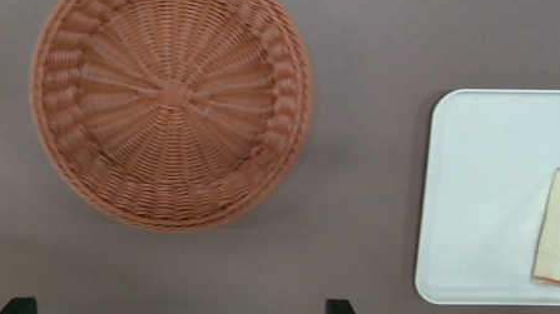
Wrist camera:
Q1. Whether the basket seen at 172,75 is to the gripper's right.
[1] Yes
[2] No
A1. 2

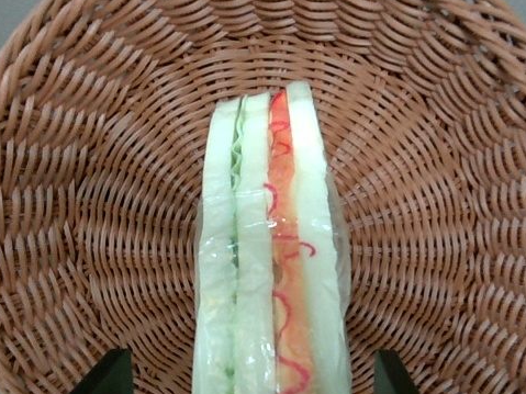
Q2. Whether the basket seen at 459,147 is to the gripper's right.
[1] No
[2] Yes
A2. 2

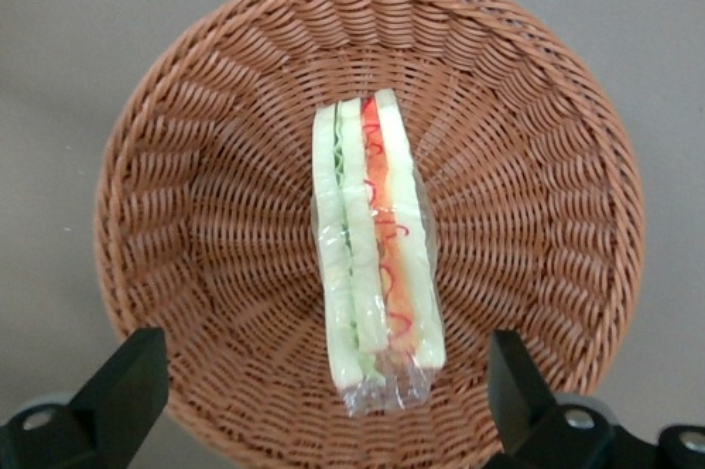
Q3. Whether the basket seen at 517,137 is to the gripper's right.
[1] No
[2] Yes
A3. 2

